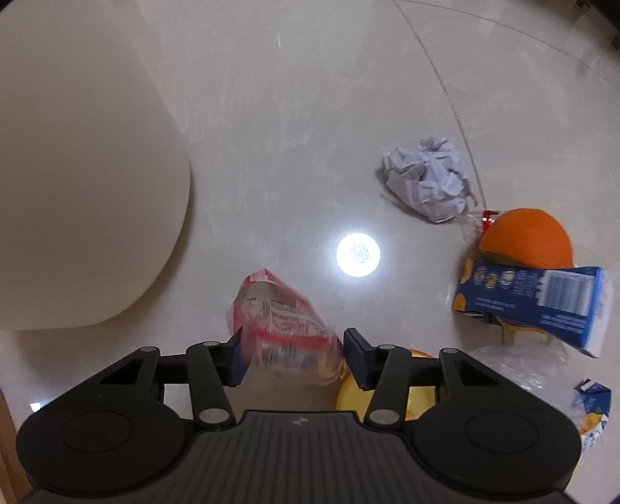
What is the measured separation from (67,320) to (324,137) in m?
0.233

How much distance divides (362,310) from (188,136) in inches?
8.29

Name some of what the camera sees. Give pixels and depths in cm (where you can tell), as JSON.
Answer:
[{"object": "blurred red-and-clear wrapper", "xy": [279, 314]}, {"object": "blue drink carton", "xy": [531, 294], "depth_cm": 12.4}, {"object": "crumpled white paper", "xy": [426, 178], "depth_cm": 18.2}, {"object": "lamp glare", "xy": [358, 254], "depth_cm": 20.9}]

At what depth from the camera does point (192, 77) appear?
0.812ft

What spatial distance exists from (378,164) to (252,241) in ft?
0.380

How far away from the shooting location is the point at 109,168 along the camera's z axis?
11.0 cm

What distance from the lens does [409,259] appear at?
20.6cm

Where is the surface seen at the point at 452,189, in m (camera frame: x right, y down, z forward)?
(0.107, -0.057, 0.182)

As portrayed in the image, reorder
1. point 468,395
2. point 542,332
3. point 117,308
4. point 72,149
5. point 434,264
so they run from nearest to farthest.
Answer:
1. point 468,395
2. point 72,149
3. point 542,332
4. point 117,308
5. point 434,264

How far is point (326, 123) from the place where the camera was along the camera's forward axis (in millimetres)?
227

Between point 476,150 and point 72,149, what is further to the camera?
point 476,150

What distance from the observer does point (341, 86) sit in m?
0.233

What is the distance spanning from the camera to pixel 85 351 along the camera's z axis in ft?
0.680

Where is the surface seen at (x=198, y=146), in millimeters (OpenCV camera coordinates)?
(-88, -108, 230)

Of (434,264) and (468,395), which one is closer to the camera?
(468,395)

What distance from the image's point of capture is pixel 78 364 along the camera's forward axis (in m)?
0.206

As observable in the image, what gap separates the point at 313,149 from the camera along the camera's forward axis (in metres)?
0.223

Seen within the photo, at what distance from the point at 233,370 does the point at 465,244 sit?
19.4 centimetres
